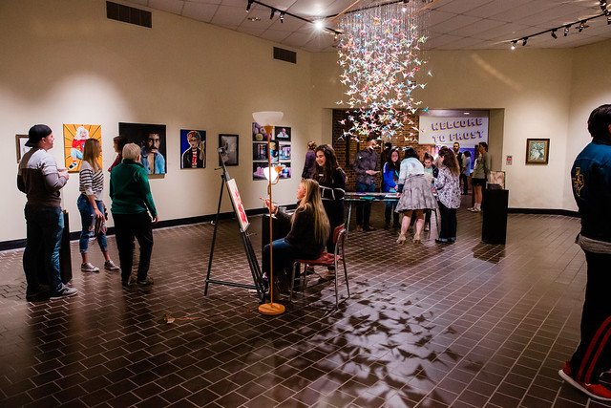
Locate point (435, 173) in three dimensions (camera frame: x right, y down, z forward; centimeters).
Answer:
(300, -70, 1062)

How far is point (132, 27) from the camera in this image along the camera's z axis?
27.0ft

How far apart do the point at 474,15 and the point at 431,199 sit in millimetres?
3857

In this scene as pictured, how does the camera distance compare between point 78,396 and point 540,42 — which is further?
point 540,42

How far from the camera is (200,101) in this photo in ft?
31.6

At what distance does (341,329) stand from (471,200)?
12.0 metres

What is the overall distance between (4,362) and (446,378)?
3240 mm

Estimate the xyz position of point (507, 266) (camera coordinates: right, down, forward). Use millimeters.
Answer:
(2836, 872, 6480)

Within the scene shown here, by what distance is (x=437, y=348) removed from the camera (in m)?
3.75

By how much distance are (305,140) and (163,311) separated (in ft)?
28.2

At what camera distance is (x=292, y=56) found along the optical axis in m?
11.8

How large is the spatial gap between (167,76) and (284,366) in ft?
23.3

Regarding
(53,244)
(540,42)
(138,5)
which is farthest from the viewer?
(540,42)

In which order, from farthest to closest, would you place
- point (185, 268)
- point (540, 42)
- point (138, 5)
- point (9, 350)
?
point (540, 42) > point (138, 5) > point (185, 268) > point (9, 350)

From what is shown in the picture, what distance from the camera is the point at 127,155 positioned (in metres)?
5.09

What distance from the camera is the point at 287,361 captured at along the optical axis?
3488mm

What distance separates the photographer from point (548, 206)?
12117mm

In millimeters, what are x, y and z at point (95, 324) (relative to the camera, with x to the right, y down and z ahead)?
(-1895, 1088, 4172)

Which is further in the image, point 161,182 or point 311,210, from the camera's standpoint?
point 161,182

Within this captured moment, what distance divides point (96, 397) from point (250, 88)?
8.73 m

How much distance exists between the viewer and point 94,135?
7852 mm

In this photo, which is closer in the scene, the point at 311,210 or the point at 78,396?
the point at 78,396

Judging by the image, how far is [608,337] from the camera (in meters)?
2.99
